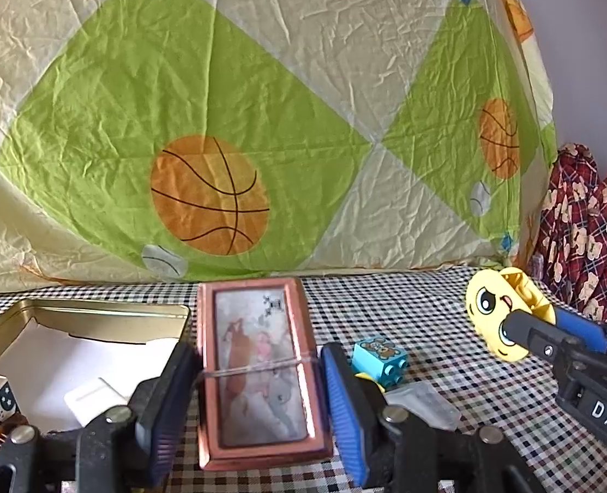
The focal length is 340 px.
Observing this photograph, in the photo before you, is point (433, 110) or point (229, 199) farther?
point (433, 110)

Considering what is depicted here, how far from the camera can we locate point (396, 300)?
453mm

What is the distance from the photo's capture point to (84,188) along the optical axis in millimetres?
354

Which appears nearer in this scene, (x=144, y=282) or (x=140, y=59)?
(x=140, y=59)

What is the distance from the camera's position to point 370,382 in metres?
0.095

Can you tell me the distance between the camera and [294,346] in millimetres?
112

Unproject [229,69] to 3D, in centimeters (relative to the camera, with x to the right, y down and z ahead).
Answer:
(-8.8, -22.9, 37.8)

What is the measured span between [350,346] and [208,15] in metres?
0.439

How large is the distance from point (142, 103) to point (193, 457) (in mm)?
383

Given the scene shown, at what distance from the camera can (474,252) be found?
59.2 centimetres

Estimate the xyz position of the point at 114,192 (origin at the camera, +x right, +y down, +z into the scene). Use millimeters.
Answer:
(-235, -72, 367)

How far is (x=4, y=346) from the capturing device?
8.38 inches

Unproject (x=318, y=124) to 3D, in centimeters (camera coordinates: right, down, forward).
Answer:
(2.4, -16.7, 43.8)

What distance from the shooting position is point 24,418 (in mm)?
146

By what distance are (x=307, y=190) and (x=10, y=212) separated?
43.0cm

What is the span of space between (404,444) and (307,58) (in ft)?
1.506

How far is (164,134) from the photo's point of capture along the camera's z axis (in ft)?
1.218

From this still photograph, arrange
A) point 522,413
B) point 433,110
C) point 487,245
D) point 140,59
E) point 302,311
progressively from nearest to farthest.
point 302,311, point 522,413, point 140,59, point 433,110, point 487,245

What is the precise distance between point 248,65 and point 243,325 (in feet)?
1.249

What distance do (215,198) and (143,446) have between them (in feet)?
1.237

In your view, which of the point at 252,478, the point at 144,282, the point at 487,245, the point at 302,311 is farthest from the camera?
the point at 487,245

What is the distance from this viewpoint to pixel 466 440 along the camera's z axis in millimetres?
71

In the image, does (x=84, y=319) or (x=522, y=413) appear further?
(x=84, y=319)
